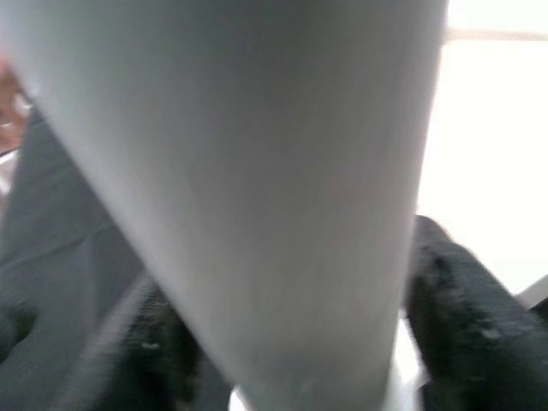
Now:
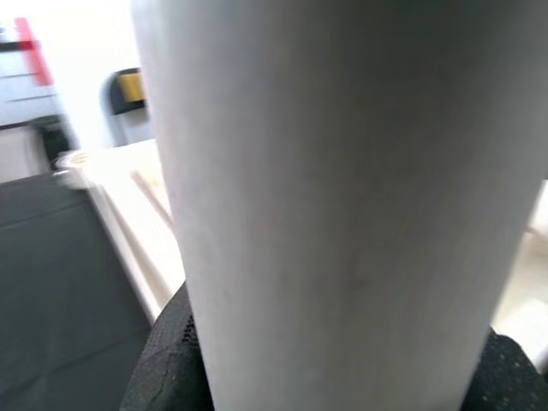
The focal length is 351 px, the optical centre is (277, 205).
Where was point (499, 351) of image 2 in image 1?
on the gripper
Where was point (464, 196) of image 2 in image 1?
out of view
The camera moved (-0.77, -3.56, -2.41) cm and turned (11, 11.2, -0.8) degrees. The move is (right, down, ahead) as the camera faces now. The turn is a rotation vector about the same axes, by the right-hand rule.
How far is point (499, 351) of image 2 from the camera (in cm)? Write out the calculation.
Match in image 1: it moves with the camera, so can't triangulate
Depth ≈ 6.5 cm
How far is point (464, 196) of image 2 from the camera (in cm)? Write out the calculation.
Match in image 1: out of view, so can't triangulate
Depth ≈ 4.2 cm
